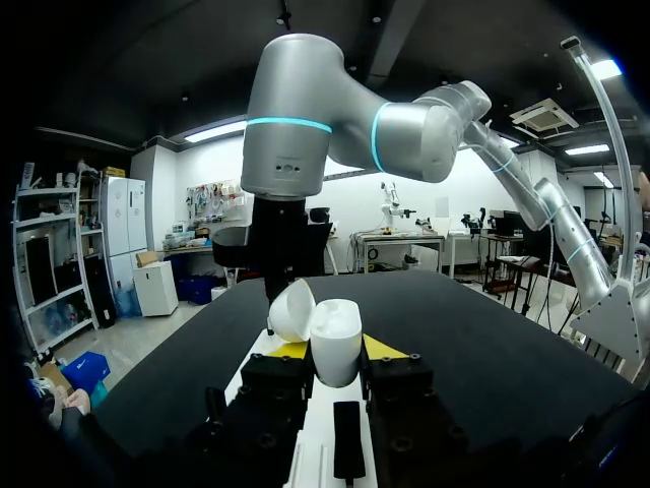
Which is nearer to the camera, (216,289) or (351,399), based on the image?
(351,399)

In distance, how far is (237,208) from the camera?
2.970 meters

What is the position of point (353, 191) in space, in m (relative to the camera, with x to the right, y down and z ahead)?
(0.204, -0.935, 3.022)

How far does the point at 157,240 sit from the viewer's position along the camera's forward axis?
2.489 m

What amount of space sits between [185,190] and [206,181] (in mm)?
494

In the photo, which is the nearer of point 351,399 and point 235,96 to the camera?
point 351,399

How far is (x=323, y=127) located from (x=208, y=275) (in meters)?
3.323

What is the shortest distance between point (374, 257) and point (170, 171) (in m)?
3.783

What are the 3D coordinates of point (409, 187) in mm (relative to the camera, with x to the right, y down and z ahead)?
(1064, -1041, 3033)

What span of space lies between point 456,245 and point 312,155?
370.6cm

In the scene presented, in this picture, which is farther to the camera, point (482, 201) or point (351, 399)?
point (482, 201)

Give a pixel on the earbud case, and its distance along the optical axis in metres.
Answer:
[334,341], 0.093 metres

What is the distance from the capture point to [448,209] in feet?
8.527

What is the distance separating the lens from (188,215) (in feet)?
9.705

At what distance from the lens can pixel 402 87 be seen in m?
2.295

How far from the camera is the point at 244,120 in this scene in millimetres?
2310

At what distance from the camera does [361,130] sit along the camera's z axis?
0.208 m

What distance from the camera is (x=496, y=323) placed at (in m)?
0.311
